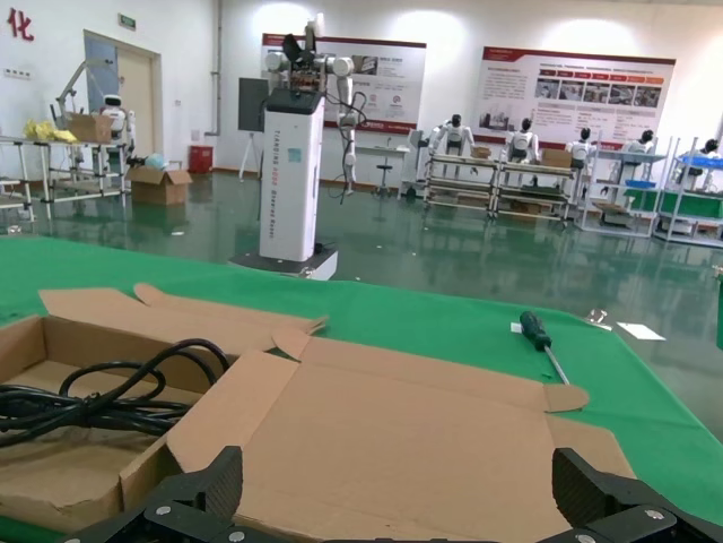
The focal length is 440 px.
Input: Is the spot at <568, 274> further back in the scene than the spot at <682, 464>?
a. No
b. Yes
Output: b.
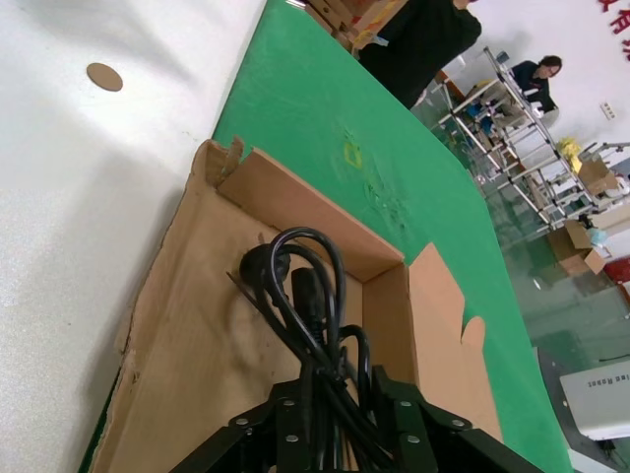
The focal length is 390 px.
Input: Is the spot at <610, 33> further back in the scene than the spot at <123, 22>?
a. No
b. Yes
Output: b.
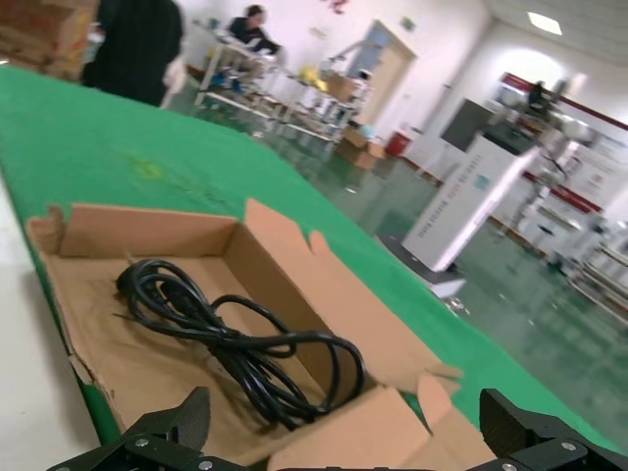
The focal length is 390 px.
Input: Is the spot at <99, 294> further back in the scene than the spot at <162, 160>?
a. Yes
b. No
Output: b.
